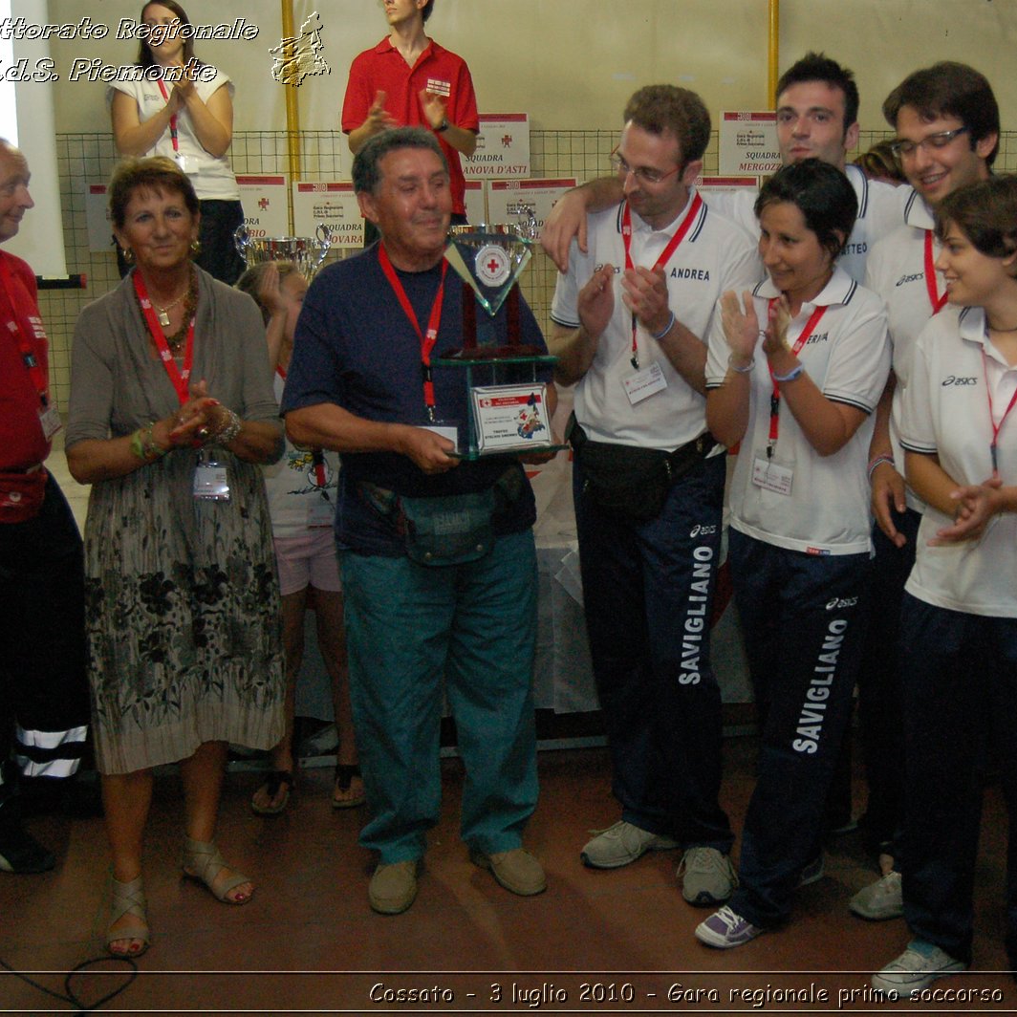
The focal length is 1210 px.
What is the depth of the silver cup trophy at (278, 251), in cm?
397.5
